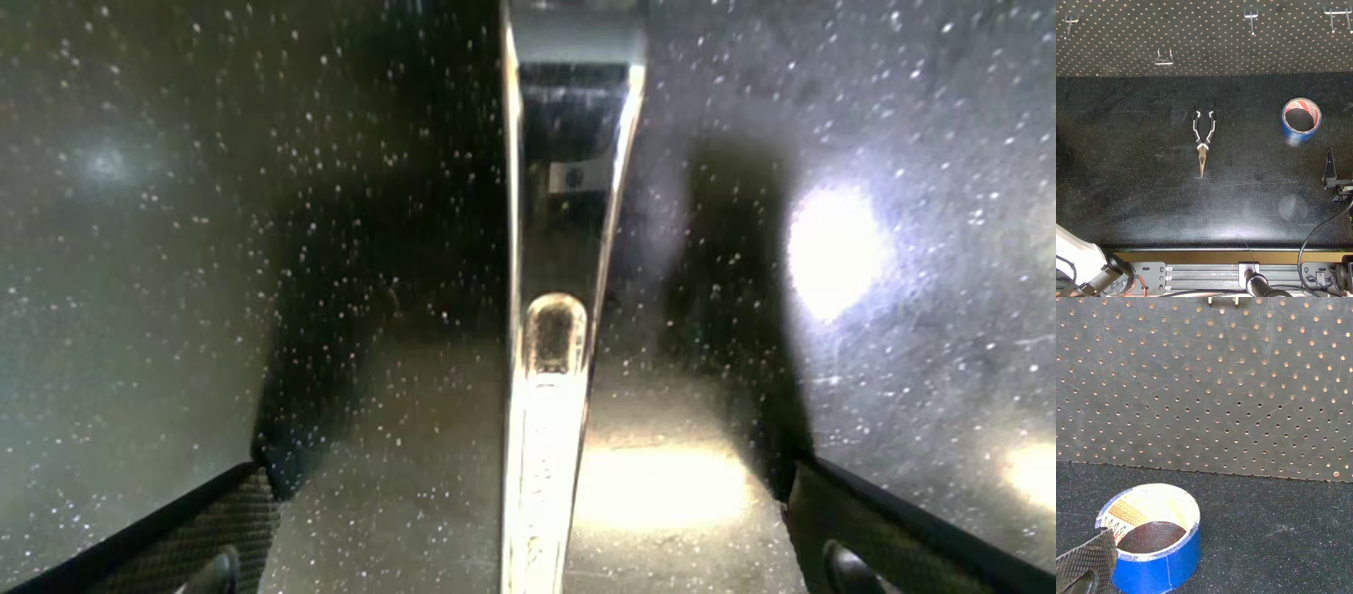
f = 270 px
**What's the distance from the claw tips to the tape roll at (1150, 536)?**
21 cm

